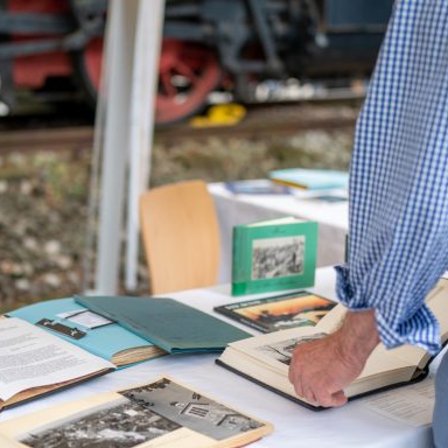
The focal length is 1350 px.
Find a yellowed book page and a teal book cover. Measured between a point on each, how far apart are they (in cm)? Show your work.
Yellowed book page: at (133, 436), depth ≈ 195.7 cm
Teal book cover: at (166, 322), depth ≈ 242.6 cm
Offset across the image ≈ 15.1 cm
Depth offset = 242.6 - 195.7 = 46.9 cm
Total distance = sqrt(offset across the image^2 + depth offset^2) = sqrt(15.1^2 + 46.9^2) = 49.3 cm
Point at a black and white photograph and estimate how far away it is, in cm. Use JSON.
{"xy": [98, 433], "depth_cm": 196.1}
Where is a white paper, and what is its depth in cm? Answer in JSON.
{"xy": [11, 356], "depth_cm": 221.4}
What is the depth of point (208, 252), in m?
3.573
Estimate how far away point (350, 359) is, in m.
1.972
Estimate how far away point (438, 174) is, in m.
1.788
